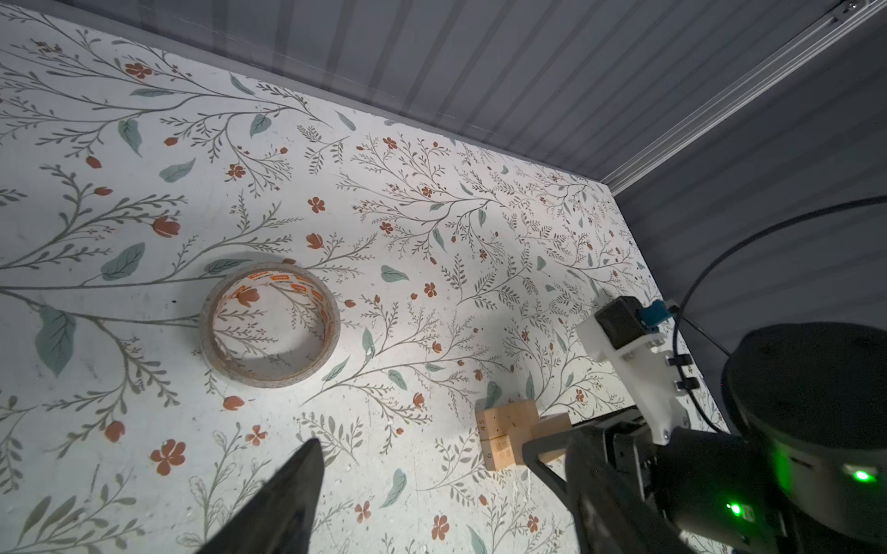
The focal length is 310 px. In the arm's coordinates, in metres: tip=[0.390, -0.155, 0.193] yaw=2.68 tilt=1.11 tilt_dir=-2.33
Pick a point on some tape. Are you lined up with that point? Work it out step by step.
Tape: at (269, 326)
Going straight down, the gripper lands at: (314, 476)
Offset right in the image: about -0.055 m
Offset up in the image: about 0.095 m
Image right, in the arm's axes = (cos(yaw), sin(yaw)) = (cos(2.68), sin(2.68)) = (-0.895, 0.445)
Image up, in the arm's axes = (-sin(yaw), cos(yaw)) = (-0.445, -0.895)
Move = offset right * image right + offset up * image up = -0.055 * (-0.895, 0.445) + 0.095 * (-0.445, -0.895) = (0.007, -0.110) m
New position = tip + move = (0.390, -0.155) + (0.007, -0.110) = (0.397, -0.265) m
Distance to move = sqrt(0.007^2 + (-0.110)^2) = 0.110 m
Lined up (within 0.02 m)? 0.110 >= 0.02, so no
